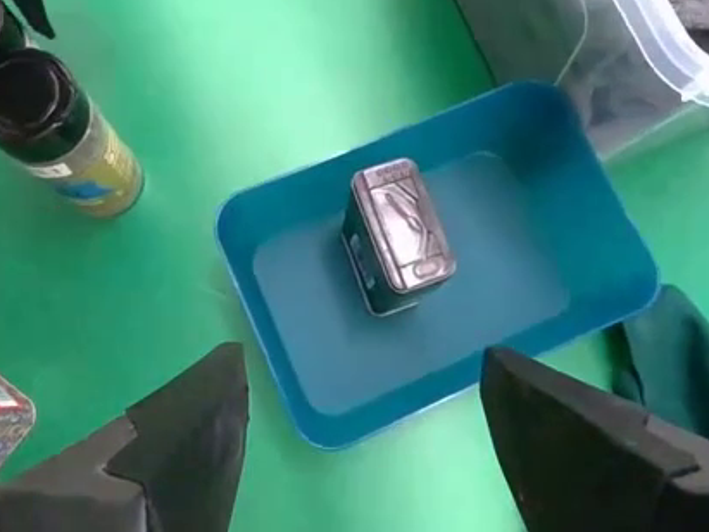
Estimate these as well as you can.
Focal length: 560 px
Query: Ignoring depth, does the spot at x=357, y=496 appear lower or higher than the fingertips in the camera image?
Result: Lower
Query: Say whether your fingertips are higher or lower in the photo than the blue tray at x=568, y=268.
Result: Lower
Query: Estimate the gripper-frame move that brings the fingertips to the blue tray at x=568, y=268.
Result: 5.3 in right, 2.2 in down, 8.0 in forward
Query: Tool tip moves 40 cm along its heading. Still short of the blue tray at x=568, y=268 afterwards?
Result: Nope
